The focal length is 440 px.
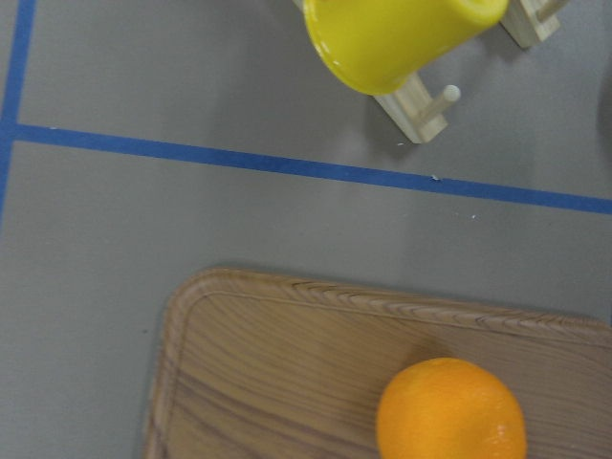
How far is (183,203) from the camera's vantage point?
276 millimetres

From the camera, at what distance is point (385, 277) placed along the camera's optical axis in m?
0.28

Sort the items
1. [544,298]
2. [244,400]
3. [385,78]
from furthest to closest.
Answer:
[544,298] > [244,400] > [385,78]

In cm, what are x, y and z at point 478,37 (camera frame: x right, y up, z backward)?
(11.5, 13.0, -29.6)

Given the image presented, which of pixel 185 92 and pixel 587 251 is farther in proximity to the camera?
pixel 587 251

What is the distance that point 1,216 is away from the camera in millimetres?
266

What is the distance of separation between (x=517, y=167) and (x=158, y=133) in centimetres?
23.5

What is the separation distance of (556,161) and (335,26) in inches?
7.35

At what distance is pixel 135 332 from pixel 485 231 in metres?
0.23

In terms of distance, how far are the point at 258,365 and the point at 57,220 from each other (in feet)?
0.49

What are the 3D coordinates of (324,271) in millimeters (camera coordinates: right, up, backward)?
(12, -25, -282)

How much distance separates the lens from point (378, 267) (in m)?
0.28

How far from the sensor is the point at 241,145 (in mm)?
280

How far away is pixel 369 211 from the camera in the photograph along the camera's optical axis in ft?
0.94

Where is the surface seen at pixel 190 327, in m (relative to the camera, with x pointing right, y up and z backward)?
(-0.067, -0.056, -0.258)

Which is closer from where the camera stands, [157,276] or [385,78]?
[385,78]

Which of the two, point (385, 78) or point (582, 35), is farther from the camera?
point (582, 35)

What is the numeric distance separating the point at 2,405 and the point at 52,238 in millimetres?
103

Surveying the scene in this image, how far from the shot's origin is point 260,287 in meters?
0.26

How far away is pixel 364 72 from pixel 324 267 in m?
0.12

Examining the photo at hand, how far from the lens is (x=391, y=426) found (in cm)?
22.6

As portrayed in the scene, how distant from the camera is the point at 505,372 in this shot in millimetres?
275

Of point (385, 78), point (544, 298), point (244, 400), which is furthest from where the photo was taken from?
point (544, 298)
